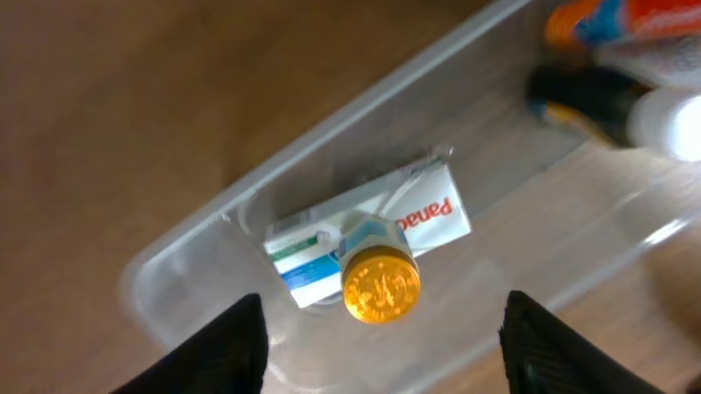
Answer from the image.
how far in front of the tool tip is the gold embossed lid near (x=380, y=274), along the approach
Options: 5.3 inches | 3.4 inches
3.4 inches
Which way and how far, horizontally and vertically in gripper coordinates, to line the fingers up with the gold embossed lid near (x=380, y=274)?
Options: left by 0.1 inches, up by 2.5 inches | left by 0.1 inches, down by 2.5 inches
left by 0.1 inches, down by 2.5 inches
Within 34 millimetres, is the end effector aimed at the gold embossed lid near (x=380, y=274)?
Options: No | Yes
No
